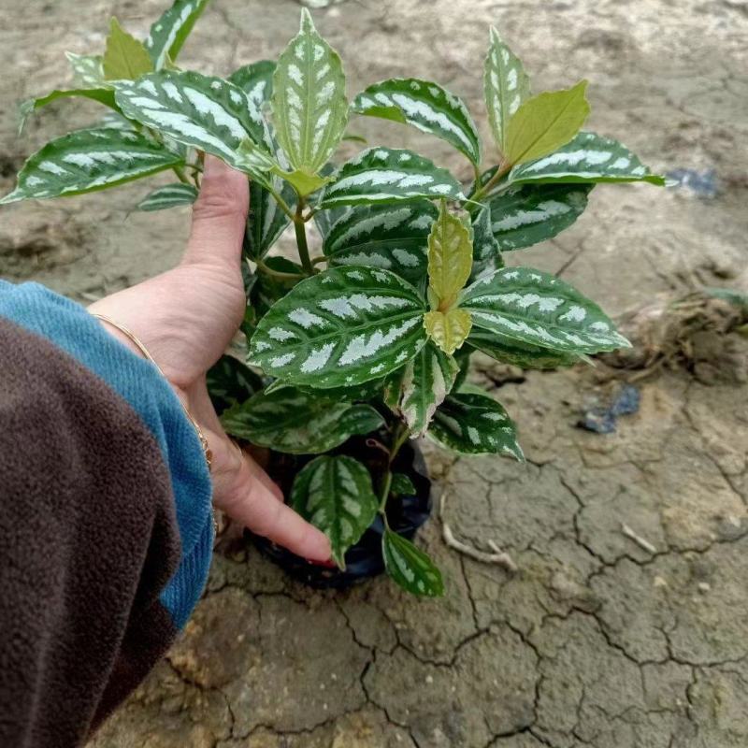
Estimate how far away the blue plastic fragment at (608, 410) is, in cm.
50.3
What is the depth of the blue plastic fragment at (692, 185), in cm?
64.0
